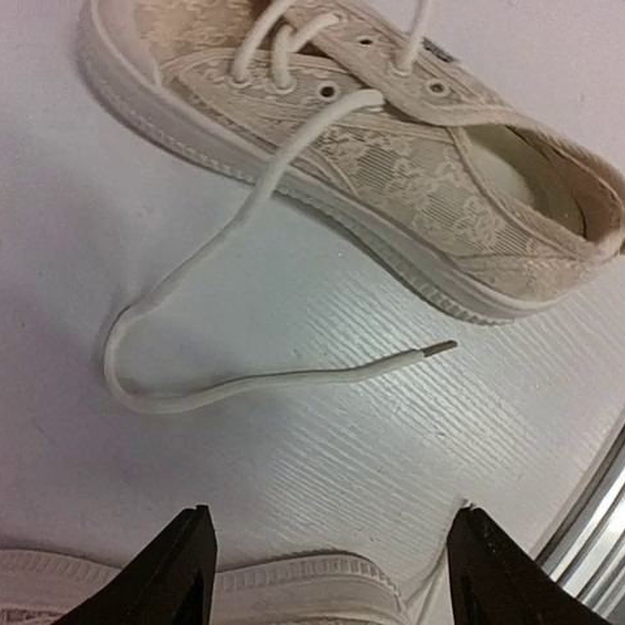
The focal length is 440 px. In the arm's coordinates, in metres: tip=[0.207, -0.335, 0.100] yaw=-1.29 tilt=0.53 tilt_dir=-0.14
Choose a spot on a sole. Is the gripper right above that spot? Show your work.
Sole: at (34, 585)
Spot straight below the gripper: (287, 429)
Offset right in the picture ≈ -0.124 m
Offset up in the picture ≈ -0.074 m
Picture right, in the arm's axes = (cos(yaw), sin(yaw)) = (cos(-1.29), sin(-1.29)) = (0.277, -0.961)
Picture up, in the arm's axes = (-sin(yaw), cos(yaw)) = (0.961, 0.277)
Move = offset right × picture right + offset up × picture up = -0.124 × (0.277, -0.961) + (-0.074) × (0.961, 0.277) = (-0.105, 0.099) m
Goal = tip + move = (0.207, -0.335) + (-0.105, 0.099) = (0.102, -0.236) m
Length of the move = √((-0.105)² + 0.099²) = 0.144 m
Lined up (within 0.02 m)? 0.144 ≥ 0.02, so no
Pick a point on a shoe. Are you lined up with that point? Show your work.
Shoe: at (301, 98)
Spot straight below the gripper: (287, 429)
Offset right in the picture ≈ -0.003 m
Offset up in the picture ≈ 0.123 m
Picture right, in the arm's axes = (cos(yaw), sin(yaw)) = (cos(-1.29), sin(-1.29)) = (0.277, -0.961)
Picture up, in the arm's axes = (-sin(yaw), cos(yaw)) = (0.961, 0.277)
Move = offset right × picture right + offset up × picture up = -0.003 × (0.277, -0.961) + 0.123 × (0.961, 0.277) = (0.117, 0.037) m
Goal = tip + move = (0.207, -0.335) + (0.117, 0.037) = (0.324, -0.298) m
Length of the move = √(0.117² + 0.037²) = 0.123 m
Lined up (within 0.02 m)? 0.123 ≥ 0.02, so no
